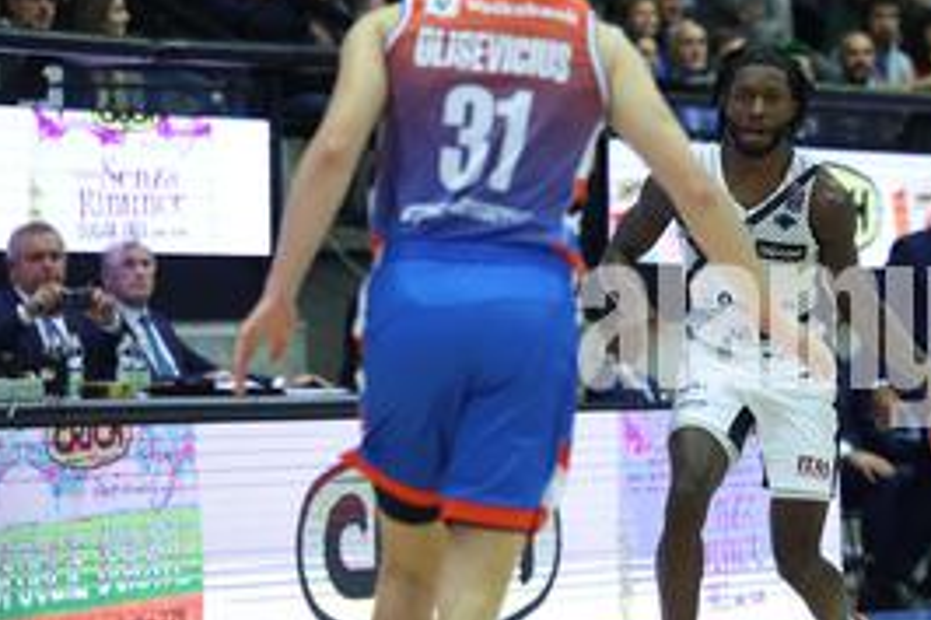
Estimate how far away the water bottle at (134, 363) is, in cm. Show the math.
Endpoints: (129, 327), (124, 391)
Actual size ≈ 29.1 cm
Size in the image = √((129 − 124)² + (391 − 327)²) = 64 px
Focal length ≈ 3230 px
Distance from the camera = focal length × actual size / size in the image = 3230 × 29.1 / 64 = 1468.6 cm
